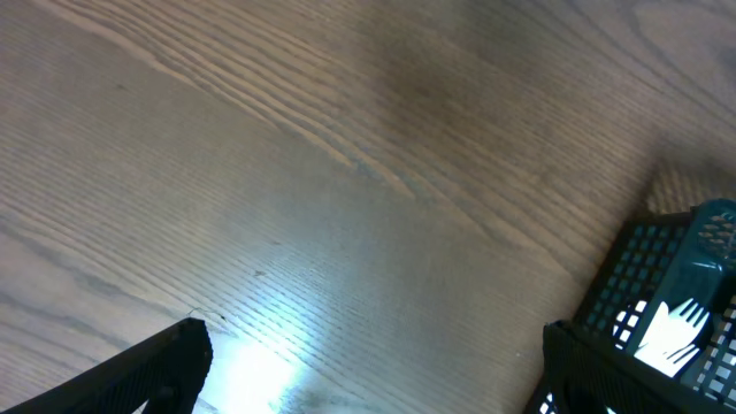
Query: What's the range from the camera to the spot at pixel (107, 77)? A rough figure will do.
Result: 0.33m
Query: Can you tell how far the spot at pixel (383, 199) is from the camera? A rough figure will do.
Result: 0.33m
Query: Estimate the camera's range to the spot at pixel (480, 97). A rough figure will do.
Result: 0.34m
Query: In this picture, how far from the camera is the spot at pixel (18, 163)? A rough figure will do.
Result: 0.33m
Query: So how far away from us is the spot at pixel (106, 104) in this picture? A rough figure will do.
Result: 0.33m
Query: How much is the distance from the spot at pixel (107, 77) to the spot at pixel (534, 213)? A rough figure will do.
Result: 0.40m
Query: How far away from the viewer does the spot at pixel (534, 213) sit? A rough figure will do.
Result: 0.34m
